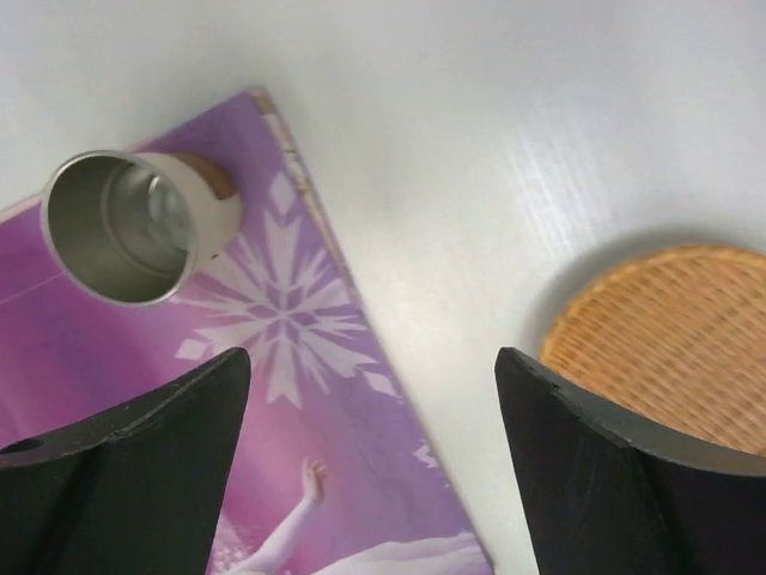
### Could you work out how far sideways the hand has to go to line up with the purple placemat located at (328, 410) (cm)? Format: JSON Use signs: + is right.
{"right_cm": -3.6}

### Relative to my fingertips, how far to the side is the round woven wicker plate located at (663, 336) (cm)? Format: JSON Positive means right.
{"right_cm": 18.1}

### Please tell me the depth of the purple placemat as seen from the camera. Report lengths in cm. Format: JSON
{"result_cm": 34.3}

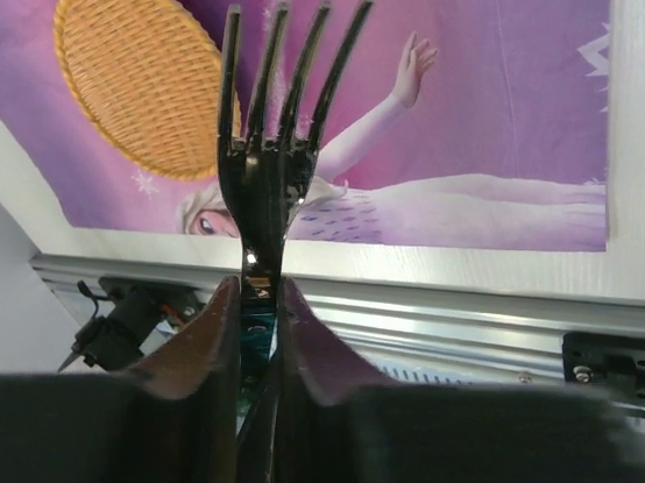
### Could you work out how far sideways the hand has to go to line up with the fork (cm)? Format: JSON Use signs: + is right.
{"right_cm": 0.2}

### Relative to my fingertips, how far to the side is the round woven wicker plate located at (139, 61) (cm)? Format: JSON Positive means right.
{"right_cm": -10.3}

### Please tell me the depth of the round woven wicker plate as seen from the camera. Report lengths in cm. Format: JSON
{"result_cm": 36.5}

